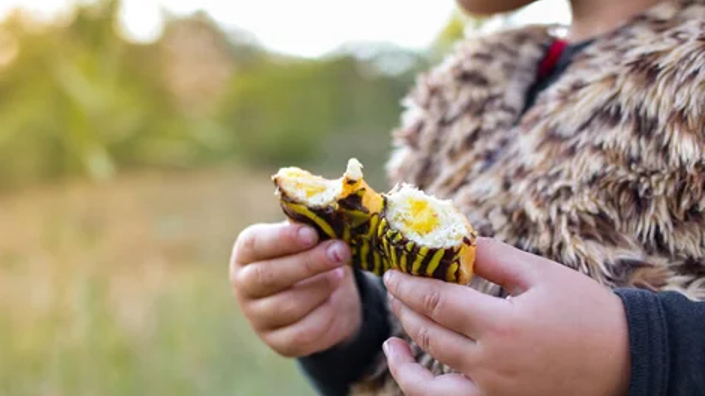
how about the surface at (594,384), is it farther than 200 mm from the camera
yep
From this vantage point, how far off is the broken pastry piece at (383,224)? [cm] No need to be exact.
Somewhere near 54 cm.
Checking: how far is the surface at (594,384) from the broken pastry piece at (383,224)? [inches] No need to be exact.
My estimate is 5 in.
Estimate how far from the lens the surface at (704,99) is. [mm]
About 555 mm.
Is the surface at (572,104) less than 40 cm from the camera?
nope
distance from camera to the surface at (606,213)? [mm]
The surface at (606,213) sits about 570 mm away.
